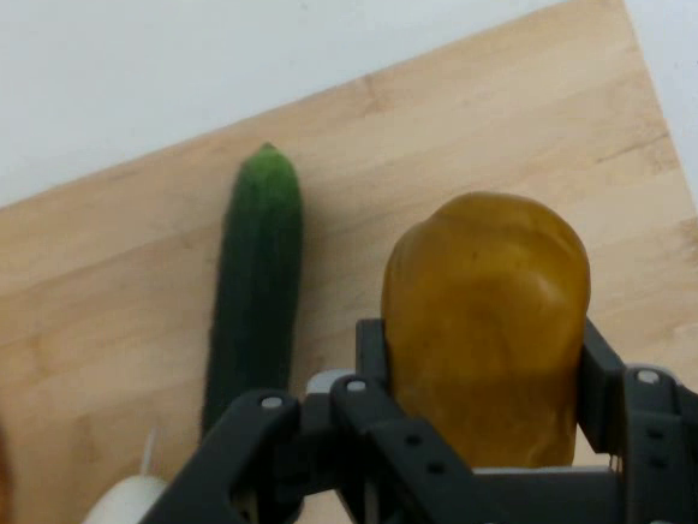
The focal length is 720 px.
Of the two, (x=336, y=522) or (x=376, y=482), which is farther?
(x=336, y=522)

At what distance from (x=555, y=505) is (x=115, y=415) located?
303 millimetres

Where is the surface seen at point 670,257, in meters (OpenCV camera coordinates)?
(0.147, -0.002, 0.333)

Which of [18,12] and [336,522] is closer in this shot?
[336,522]

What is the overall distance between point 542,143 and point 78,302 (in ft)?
0.803

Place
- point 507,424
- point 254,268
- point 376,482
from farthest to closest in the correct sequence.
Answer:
point 254,268 → point 507,424 → point 376,482

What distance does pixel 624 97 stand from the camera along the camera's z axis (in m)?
0.341

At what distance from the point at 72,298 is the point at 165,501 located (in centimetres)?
29.2

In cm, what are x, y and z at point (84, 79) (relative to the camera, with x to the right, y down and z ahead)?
(-13.9, -9.6, 38.9)

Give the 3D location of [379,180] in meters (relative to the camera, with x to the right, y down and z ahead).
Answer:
(0.015, -0.040, 0.356)

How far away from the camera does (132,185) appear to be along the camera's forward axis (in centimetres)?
37.7

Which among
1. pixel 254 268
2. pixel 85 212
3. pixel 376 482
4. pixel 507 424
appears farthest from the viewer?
pixel 85 212

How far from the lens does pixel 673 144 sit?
1.101ft

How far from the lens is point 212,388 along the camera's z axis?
33.2 centimetres

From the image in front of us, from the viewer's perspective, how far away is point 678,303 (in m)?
0.332

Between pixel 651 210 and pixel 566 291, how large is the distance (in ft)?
0.642

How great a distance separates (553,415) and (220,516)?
0.091 metres

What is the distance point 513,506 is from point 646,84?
0.930 ft

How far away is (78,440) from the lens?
0.371m

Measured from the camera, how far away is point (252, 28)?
0.376 m

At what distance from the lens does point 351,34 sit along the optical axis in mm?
367

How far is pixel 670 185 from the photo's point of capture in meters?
0.335

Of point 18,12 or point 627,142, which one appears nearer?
point 627,142
